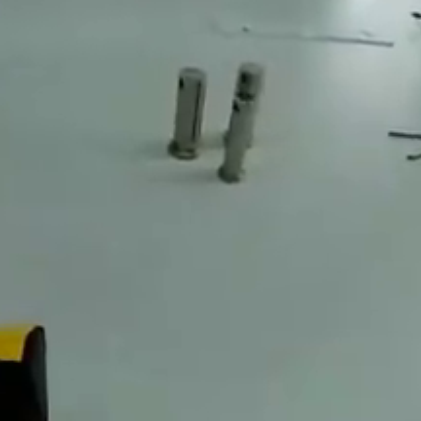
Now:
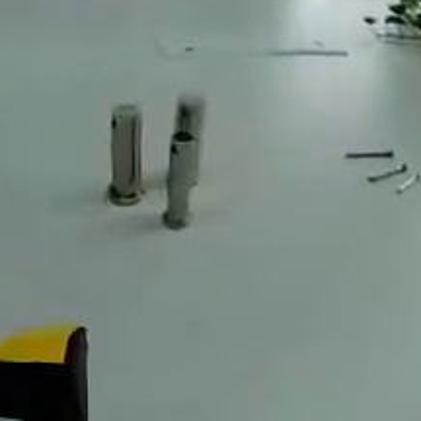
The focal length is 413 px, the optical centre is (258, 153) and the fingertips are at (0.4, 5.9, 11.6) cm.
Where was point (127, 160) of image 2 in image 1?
[190, 119]
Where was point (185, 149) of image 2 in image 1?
[245, 109]
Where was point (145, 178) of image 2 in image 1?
[204, 137]
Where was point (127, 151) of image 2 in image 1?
[191, 110]
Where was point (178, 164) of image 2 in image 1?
[238, 122]
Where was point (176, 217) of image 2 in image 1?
[231, 172]
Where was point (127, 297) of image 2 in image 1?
[181, 244]
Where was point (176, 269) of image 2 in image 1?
[229, 222]
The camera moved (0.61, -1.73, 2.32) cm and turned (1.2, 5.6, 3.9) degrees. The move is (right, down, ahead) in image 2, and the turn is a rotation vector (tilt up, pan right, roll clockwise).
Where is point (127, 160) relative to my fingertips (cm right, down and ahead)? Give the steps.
Match in image 1: (190, 119)
Lens distortion: small
Without the rotation = (190, 119) rotated by (-1.2, -5.6, -3.9) degrees = (146, 133)
Parallax in y = 133 − 160 = -27 px
Pixels from centre = 133 − 153 = -20 px
Depth = (focal length × move down − pixels from centre × move ahead) ÷ parallax = (413 × (-1.73) − (-20) × 2.32) ÷ (-27) = (-714.49 − (-46.4)) ÷ (-27) = -668.09 ÷ (-27) = 24.7 cm
Right of the camera ≈ -8.1 cm
Down from the camera ≈ 0.5 cm
Offset = (right, down, depth) − fingertips = (-8.1, 0.5, 24.7) − (0.4, 5.9, 11.6) = (-8.5, -5.4, 13.1) cm
Is that point where the fingertips would close? no
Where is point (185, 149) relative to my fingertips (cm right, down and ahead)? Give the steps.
Match in image 1: (245, 109)
Lens distortion: small
Without the rotation = (245, 109) rotated by (-1.2, -5.6, -3.9) degrees = (202, 120)
Parallax in y = 120 − 149 = -29 px
Pixels from centre = 120 − 153 = -33 px
Depth = (focal length × move down − pixels from centre × move ahead) ÷ parallax = (413 × (-1.73) − (-33) × 2.32) ÷ (-29) = (-714.49 − (-76.56)) ÷ (-29) = -637.93 ÷ (-29) = 22.0 cm
Right of the camera = (x − centre x) × depth ÷ focal length = (185 − 258) × 22.0 ÷ 413 = -3.9 cm
Down from the camera = (y − centre y) × depth ÷ focal length = (149 − 153) × 22.0 ÷ 413 = -0.2 cm
Offset = (right, down, depth) − fingertips = (-3.9, -0.2, 22.0) − (0.4, 5.9, 11.6) = (-4.3, -6.1, 10.4) cm
Is that point where the fingertips would close? no
